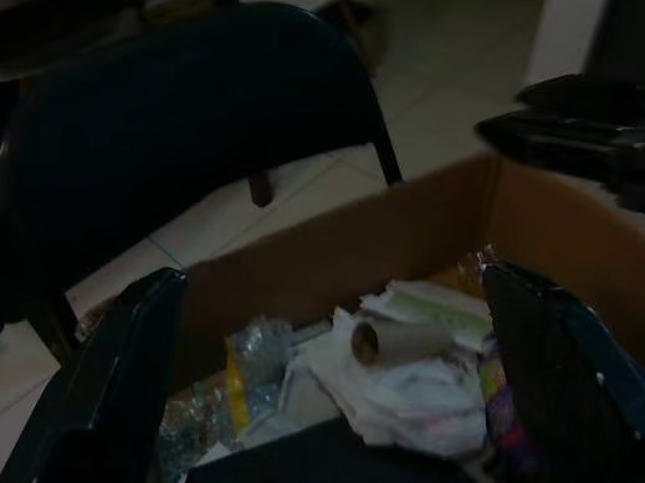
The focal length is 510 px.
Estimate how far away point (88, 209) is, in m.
0.505
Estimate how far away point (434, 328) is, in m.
0.511
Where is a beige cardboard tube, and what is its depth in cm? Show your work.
Location: (382, 342)
Endpoints: (402, 324), (402, 361)
Size in the image = 361 - 324 = 37 px
Actual size ~ 3.5 cm
Distance from the camera = focal length * actual size / size in the image = 510 * 3.5 / 37 = 48.2 cm
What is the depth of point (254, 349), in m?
0.513
